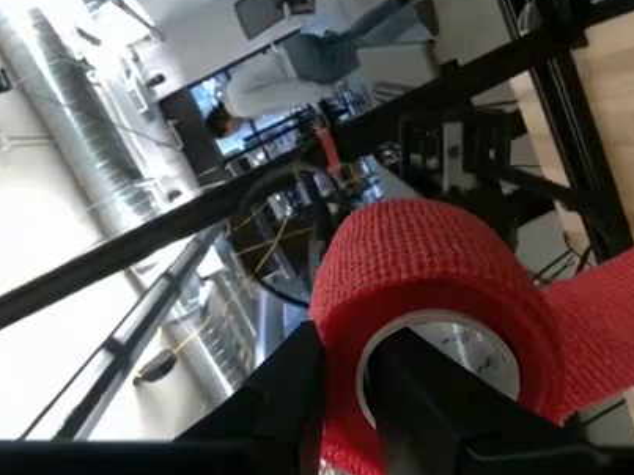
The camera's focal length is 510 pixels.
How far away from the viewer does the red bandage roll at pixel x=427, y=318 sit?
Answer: 0.3 ft
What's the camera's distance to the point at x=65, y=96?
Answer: 12.9 ft
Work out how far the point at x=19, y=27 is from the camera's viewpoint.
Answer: 12.5 ft
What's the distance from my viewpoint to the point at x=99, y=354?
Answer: 7.3 ft
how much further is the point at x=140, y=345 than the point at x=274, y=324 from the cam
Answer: 3.7 ft
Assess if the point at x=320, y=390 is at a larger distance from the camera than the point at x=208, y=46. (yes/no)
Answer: no
